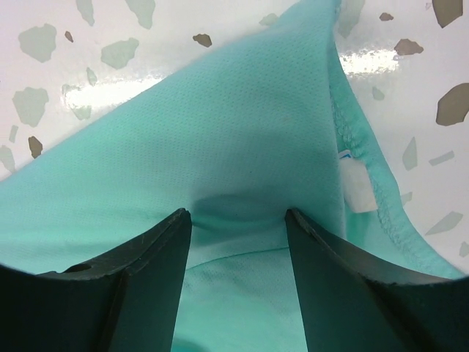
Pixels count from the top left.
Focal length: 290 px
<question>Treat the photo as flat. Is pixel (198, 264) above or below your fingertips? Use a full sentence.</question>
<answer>In the photo, pixel (198, 264) is below the fingertips.</answer>
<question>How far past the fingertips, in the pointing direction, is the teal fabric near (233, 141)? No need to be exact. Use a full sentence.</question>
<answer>Measured along the approach axis, the fingertips are short of the teal fabric near (233, 141) by 19 mm.</answer>
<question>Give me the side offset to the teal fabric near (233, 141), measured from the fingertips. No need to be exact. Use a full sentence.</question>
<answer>To line the gripper up with the teal fabric near (233, 141), it needs to move 2 mm to the left.</answer>
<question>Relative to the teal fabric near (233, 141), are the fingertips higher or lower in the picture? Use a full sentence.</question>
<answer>In the picture, the fingertips appear lower than the teal fabric near (233, 141).</answer>
